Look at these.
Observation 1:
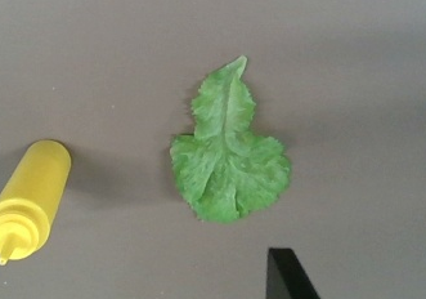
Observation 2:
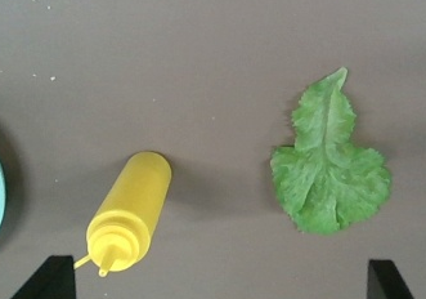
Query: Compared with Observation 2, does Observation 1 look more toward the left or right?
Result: right
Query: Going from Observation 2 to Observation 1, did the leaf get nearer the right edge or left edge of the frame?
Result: left edge
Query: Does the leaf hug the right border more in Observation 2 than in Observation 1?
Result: yes
